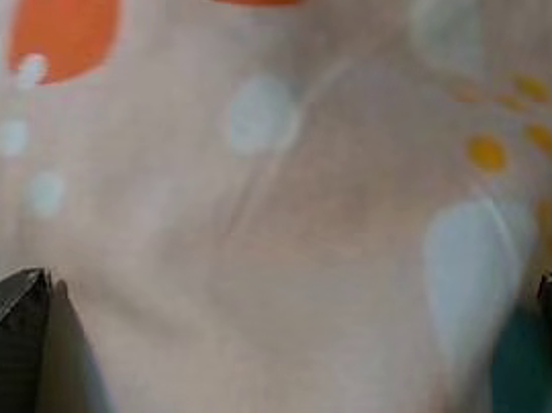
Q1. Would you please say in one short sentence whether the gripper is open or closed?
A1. The gripper appears to be open, with its dark fingers far apart at the left and right edges.

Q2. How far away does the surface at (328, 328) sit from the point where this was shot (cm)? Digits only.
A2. 10

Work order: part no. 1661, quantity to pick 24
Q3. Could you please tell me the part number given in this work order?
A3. Part no. 1661

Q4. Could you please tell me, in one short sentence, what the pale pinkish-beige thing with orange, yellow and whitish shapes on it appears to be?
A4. It appears to be a piece of printed fabric.

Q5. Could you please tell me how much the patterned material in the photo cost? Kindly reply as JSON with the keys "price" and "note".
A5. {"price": null, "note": "The price can't be told from the photo."}

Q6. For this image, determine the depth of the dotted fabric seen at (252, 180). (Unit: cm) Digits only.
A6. 12

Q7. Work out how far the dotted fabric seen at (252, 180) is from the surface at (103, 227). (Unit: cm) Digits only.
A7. 2

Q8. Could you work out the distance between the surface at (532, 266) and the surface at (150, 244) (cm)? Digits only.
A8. 5

